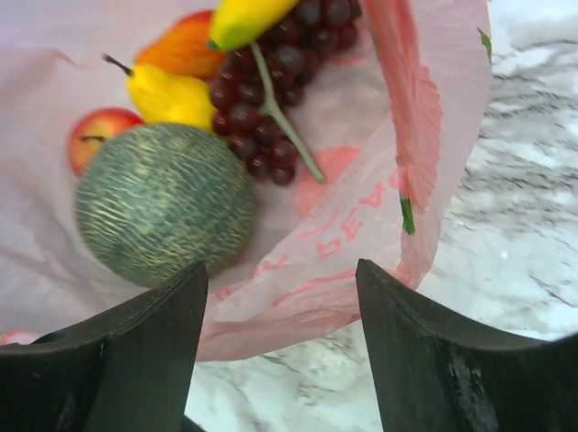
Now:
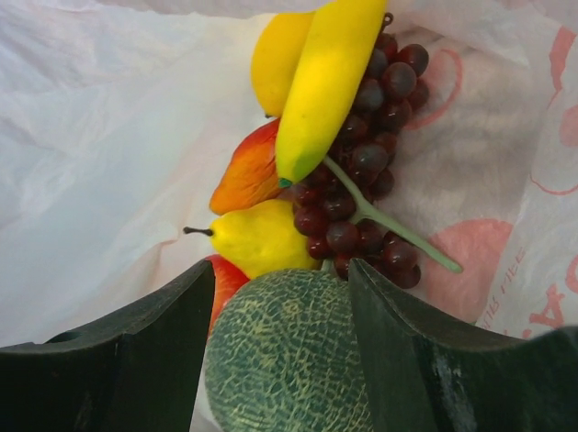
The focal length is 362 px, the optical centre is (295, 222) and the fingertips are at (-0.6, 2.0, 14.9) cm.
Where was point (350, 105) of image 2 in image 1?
[290, 4]
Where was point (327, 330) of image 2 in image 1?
[203, 170]
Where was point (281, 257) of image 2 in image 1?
[186, 122]
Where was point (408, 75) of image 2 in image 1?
[344, 8]
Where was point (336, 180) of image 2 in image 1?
[256, 71]
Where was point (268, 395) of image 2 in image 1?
[134, 196]
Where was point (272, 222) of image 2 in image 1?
[190, 90]
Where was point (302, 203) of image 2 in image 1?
[222, 78]
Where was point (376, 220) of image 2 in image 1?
[276, 118]
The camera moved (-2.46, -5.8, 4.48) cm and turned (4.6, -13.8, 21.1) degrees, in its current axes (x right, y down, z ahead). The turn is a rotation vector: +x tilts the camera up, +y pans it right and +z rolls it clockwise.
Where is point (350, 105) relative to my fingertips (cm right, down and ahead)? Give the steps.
In image 1: (290, 4)
Lens distortion: small
Without the rotation = (290, 4) rotated by (-4.6, 13.8, -21.1) degrees = (304, 41)
Shift in y = 41 - 105 = -64 px
Pixels from centre = 41 - 222 = -181 px
Depth = (focal length * move down - pixels from centre * move ahead) / shift = (362 * (-5.8) - (-181) * 4.48) / (-64) = (-2099.6 - (-810.88)) / (-64) = -1288.72 / (-64) = 20.1 cm
Right of the camera = (x - centre x) * depth / focal length = (350 - 295) * 20.1 / 362 = 3.1 cm
Down from the camera = (y - centre y) * depth / focal length = (105 - 222) * 20.1 / 362 = -6.5 cm
From the fingertips = (right, down, depth) - fingertips = (3.1, -6.5, 20.1) - (-0.6, 2.0, 14.9) = (3.7, -8.5, 5.2) cm
Would the fingertips close on that exact spot? no
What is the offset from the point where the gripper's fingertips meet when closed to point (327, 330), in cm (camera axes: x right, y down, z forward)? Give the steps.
In image 1: (203, 170)
Lens distortion: small
Without the rotation = (203, 170) rotated by (-4.6, 13.8, -21.1) degrees = (284, 220)
Shift in y = 220 - 330 = -110 px
Pixels from centre = 220 - 222 = -2 px
Depth = (focal length * move down - pixels from centre * move ahead) / shift = (362 * (-5.8) - (-2) * 4.48) / (-110) = (-2099.6 - (-8.96)) / (-110) = -2090.64 / (-110) = 19.0 cm
Right of the camera = (x - centre x) * depth / focal length = (327 - 295) * 19.0 / 362 = 1.7 cm
Down from the camera = (y - centre y) * depth / focal length = (330 - 222) * 19.0 / 362 = 5.7 cm
From the fingertips = (right, down, depth) - fingertips = (1.7, 5.7, 19.0) - (-0.6, 2.0, 14.9) = (2.3, 3.7, 4.1) cm
Would the fingertips close on that exact spot? no
